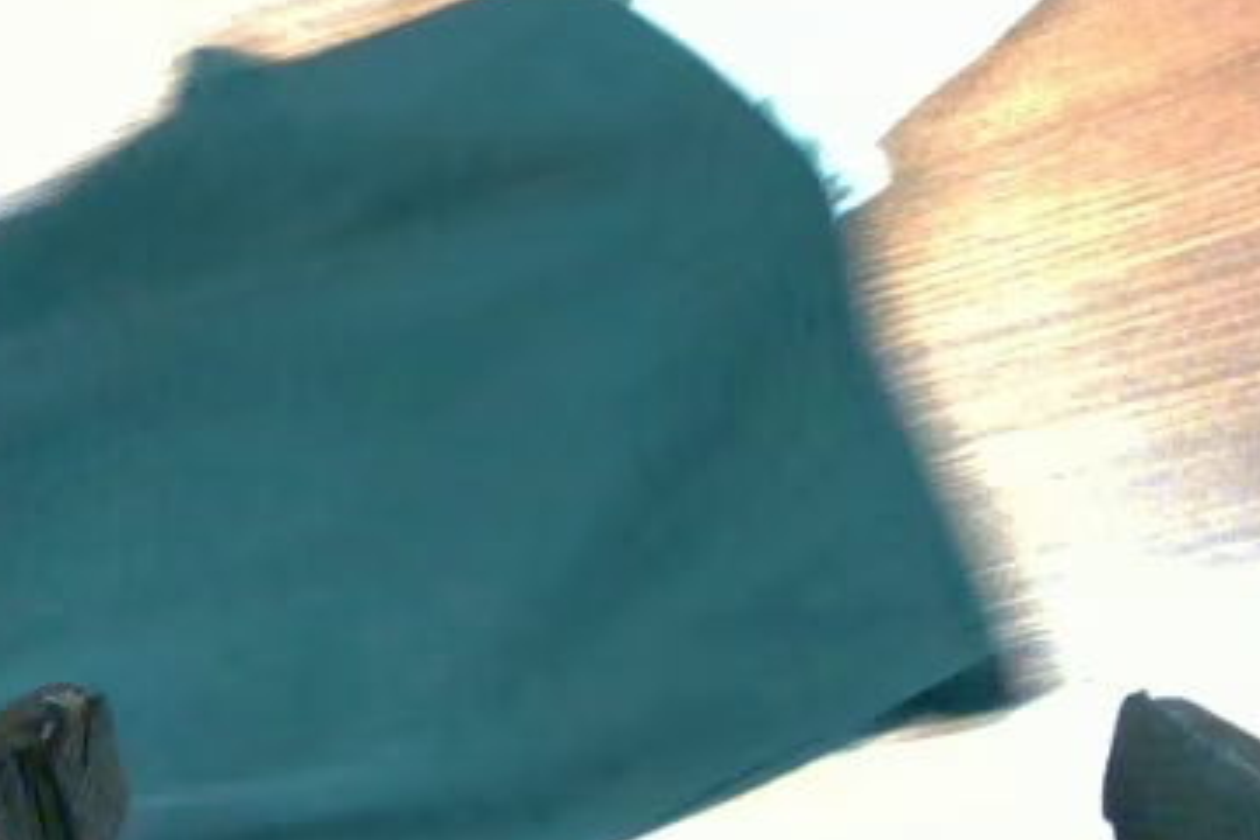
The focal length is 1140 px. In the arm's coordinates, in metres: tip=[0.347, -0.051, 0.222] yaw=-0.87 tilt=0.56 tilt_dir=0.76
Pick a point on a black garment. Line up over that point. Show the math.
Black garment: at (355, 442)
Where the gripper would land: (642, 558)
Error right in the image ≈ -0.085 m
Error up in the image ≈ 0.033 m
Image right, in the arm's axes = (cos(yaw), sin(yaw)) = (cos(-0.87), sin(-0.87)) = (0.645, -0.764)
Image up, in the arm's axes = (-sin(yaw), cos(yaw)) = (0.764, 0.645)
Move = error right * image right + error up * image up = -0.085 * (0.645, -0.764) + 0.033 * (0.764, 0.645) = (-0.030, 0.086) m
Goal = tip + move = (0.347, -0.051) + (-0.030, 0.086) = (0.317, 0.035) m
Distance to move = sqrt((-0.030)^2 + 0.086^2) = 0.091 m
Lined up to begin with (within 0.02 m)? 0.091 >= 0.02, so no
